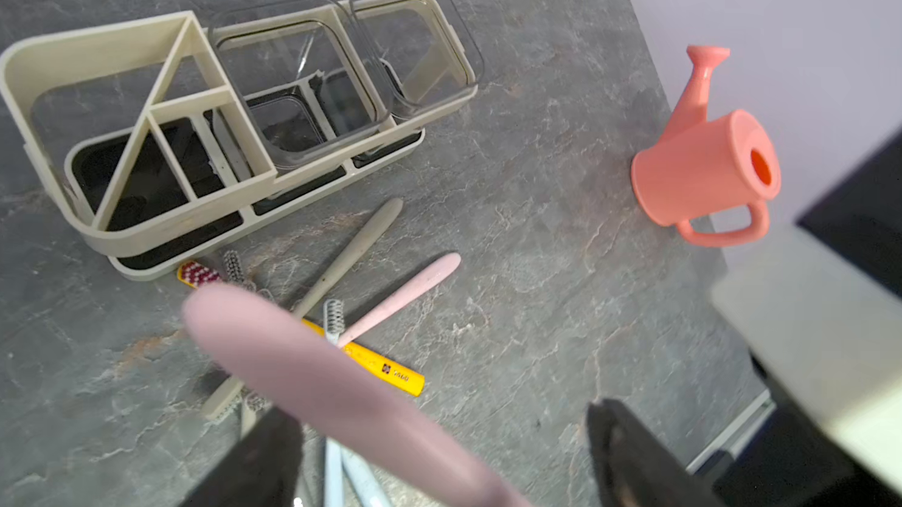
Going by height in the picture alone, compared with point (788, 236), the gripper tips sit lower.
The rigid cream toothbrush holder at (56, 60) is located 196 millimetres from the end effector's fingertips.
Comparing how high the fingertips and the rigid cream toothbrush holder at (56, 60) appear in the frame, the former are lower.
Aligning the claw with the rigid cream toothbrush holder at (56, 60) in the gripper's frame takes 153 millimetres to the left and 59 millimetres up.
